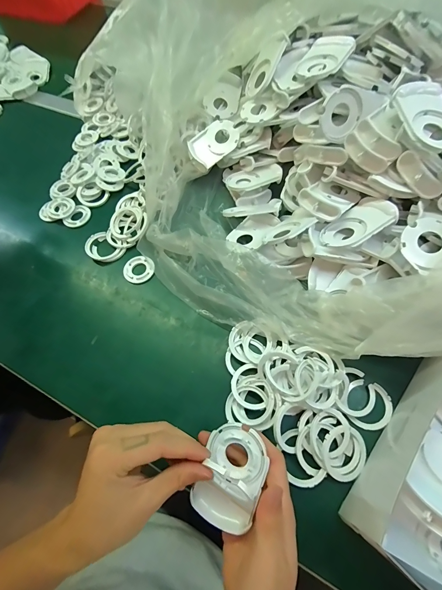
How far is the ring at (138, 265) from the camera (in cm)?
41.1
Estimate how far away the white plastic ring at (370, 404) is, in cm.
31.3
